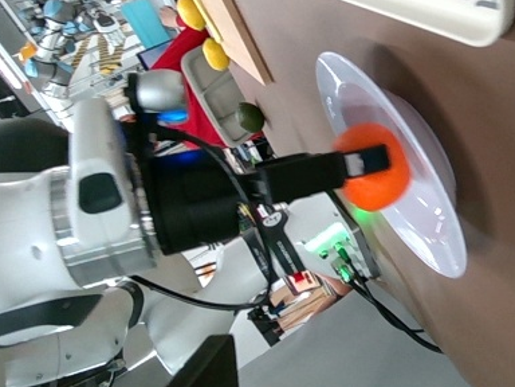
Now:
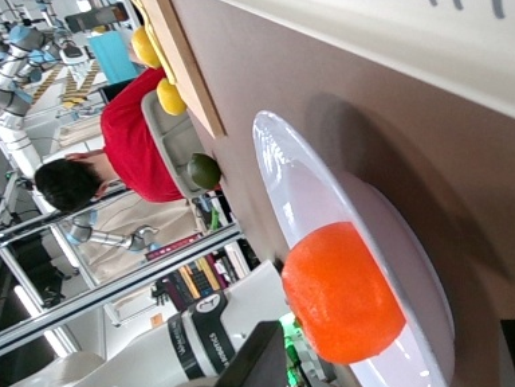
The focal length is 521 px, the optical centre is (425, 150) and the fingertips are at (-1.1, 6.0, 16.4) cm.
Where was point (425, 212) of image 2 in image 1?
[431, 106]
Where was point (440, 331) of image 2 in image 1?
[446, 177]
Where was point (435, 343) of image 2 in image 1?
[443, 180]
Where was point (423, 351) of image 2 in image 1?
[436, 189]
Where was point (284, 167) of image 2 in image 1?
[340, 89]
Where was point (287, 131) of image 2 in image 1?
[344, 62]
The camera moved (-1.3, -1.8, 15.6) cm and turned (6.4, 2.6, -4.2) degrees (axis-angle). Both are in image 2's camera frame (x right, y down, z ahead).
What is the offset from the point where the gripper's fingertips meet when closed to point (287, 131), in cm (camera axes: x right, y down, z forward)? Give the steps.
Match in image 1: (344, 62)
Lens distortion: small
Corrected for the turn = (344, 62) rotated by (-6.4, -2.6, 4.2) degrees = (325, 114)
Shift in x = 325 - 287 = 38 px
Pixels from centre = 325 - 425 = -100 px
Depth = (focal length × move right - pixels from centre × move ahead) / shift = (521 × (-1.3) - (-100) × 15.6) / 38 = (-677.3 - (-1560)) / 38 = 882.7 / 38 = 23.2 cm
Right of the camera = (x - centre x) × depth / focal length = (287 - 425) × 23.2 / 521 = -6.1 cm
Down from the camera = (y - centre y) × depth / focal length = (131 - 150) × 23.2 / 521 = -0.8 cm
Offset = (right, down, depth) - fingertips = (-6.1, -0.8, 23.2) - (-1.1, 6.0, 16.4) = (-5.0, -6.8, 6.8) cm
Between the fingers? no
